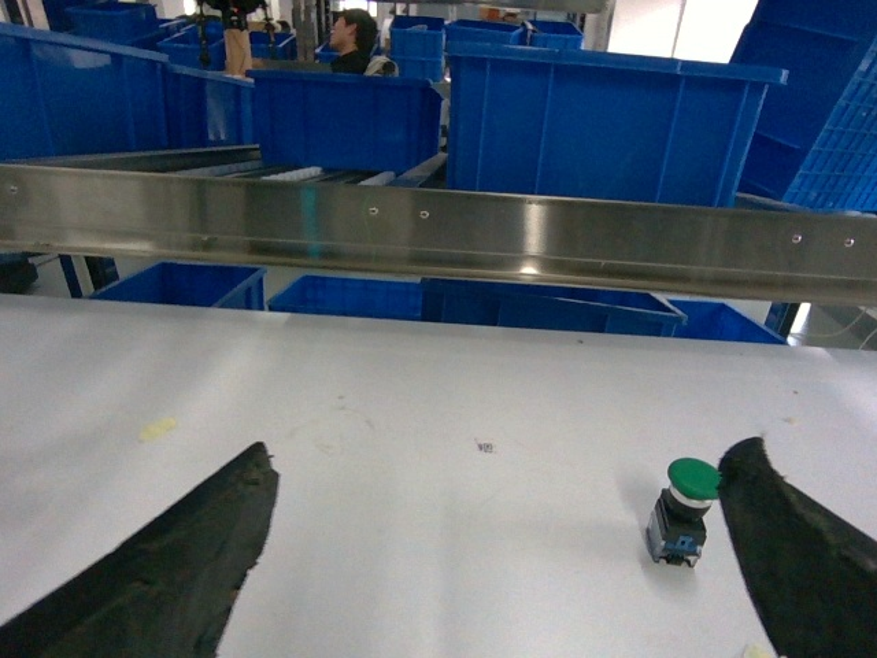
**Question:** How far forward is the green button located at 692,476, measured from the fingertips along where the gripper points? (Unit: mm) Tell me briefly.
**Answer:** 195 millimetres.

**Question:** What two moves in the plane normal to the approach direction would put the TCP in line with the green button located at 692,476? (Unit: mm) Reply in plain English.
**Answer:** 156 millimetres to the right and 193 millimetres down, then it's aligned.

